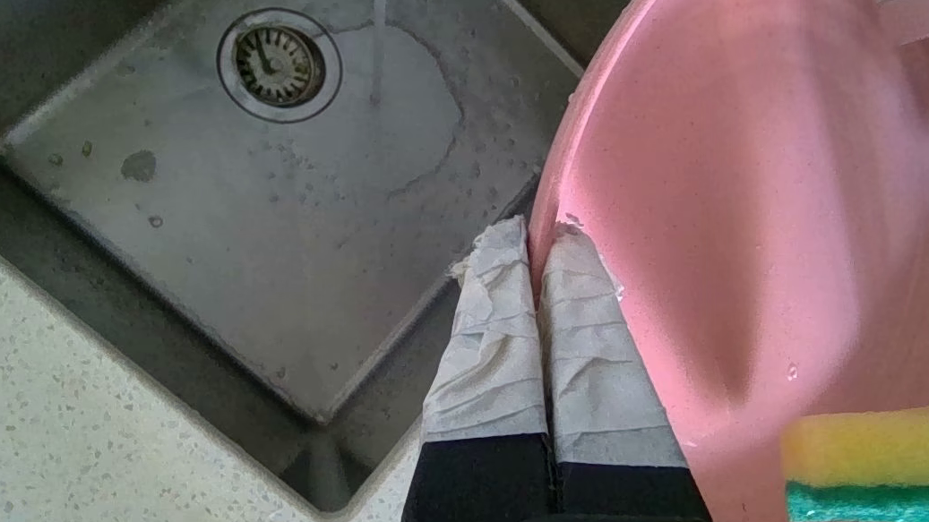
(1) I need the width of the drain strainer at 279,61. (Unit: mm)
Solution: I'd estimate 118 millimetres.
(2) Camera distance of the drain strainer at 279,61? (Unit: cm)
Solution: Close to 58.6 centimetres.
